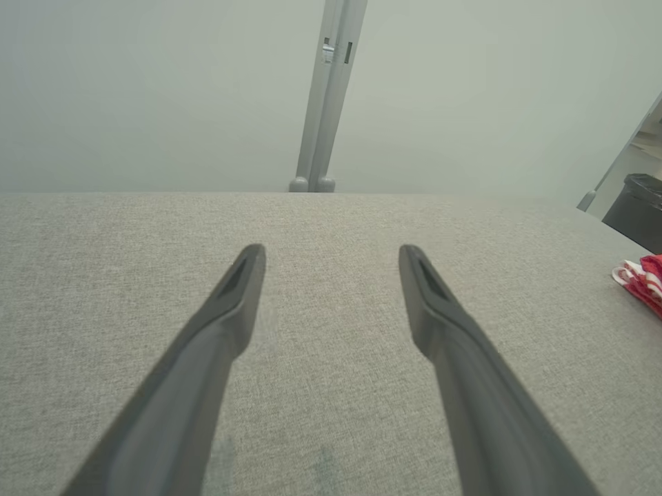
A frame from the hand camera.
How far is the metal post at [327, 96] from me, looking through this camera?
1: 61.9 centimeters 2: 16.5 centimeters 3: 39.9 centimeters 4: 25.7 centimeters
1
In the actual world, the metal post at [327, 96] is how far from the surface at [305, 121]?
1: 1.5 centimeters 2: 6.2 centimeters 3: 0.7 centimeters 4: 3.1 centimeters
2
Check whether the distance from the camera to the surface at [5, 470] is below 25 centimeters.
1: Yes 2: No
1
Estimate depth: the surface at [102, 210].
1: 28.3 centimeters 2: 13.6 centimeters
1
